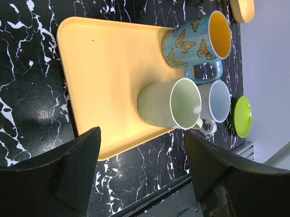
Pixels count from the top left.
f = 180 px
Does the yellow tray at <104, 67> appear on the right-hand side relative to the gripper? no
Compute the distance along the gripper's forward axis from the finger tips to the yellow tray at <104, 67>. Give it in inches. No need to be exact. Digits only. 6
